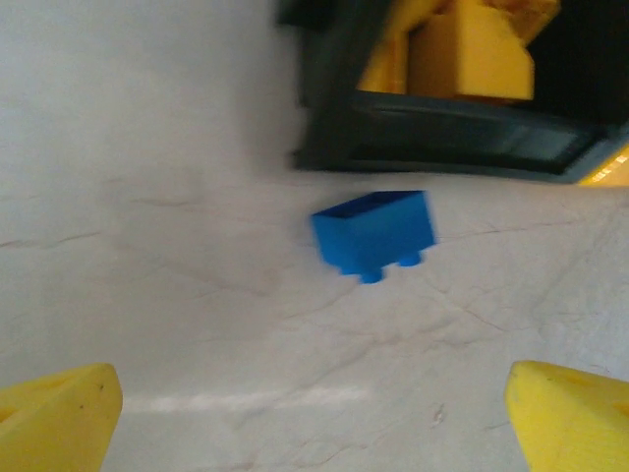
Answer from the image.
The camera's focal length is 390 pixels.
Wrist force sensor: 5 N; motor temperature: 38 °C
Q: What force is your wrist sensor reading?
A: The wrist force sensor reads 5 N.
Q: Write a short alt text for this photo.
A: Toy brick beside a dark bin on a pale surface
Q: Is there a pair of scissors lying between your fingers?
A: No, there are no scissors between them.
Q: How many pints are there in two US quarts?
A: Four pints
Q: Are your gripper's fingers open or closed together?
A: They are open, with a wide gap between them.
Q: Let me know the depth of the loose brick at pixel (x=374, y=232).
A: Close to 4.8 inches.
